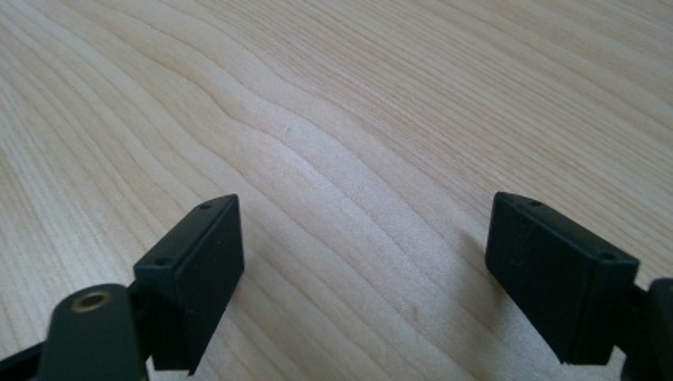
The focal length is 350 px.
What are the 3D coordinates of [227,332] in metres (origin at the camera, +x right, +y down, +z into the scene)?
(-0.030, 0.039, 0.095)

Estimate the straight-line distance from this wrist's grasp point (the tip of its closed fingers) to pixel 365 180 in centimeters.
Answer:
1.2

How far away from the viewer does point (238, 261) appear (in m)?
0.094

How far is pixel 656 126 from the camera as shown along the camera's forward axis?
0.131m

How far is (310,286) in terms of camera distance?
0.101 meters

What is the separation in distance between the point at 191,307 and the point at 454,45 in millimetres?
149

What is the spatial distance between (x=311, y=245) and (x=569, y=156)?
98mm

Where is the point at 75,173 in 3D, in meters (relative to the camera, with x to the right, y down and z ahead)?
(-0.091, -0.006, 0.119)

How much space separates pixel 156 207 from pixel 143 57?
7.6 cm

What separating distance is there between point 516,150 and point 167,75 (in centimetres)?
14.1

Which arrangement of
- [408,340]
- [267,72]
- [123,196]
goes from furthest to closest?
[267,72] → [123,196] → [408,340]

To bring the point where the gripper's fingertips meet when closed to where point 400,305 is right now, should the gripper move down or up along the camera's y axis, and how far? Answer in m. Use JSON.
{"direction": "down", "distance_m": 0.026}

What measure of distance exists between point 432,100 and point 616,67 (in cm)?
8.4

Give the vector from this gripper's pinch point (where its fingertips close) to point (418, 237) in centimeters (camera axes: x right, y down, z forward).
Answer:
(1.7, 0.8, -0.4)

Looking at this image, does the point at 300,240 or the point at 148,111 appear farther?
the point at 148,111

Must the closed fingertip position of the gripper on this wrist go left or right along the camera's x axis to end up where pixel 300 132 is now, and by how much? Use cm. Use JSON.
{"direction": "left", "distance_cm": 2.2}

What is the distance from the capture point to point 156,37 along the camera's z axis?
0.508ft

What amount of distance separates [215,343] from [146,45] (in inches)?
5.18

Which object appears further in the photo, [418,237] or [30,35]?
[30,35]

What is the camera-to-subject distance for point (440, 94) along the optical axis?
0.139 m

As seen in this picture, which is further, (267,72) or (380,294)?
(267,72)

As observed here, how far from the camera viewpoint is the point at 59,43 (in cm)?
15.2

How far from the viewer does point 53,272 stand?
0.102m

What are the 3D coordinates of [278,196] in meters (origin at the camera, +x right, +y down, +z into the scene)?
(-0.019, 0.002, 0.116)

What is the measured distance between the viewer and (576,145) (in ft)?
0.415

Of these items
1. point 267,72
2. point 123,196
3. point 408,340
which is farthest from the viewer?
point 267,72

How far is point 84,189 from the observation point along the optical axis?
0.116m
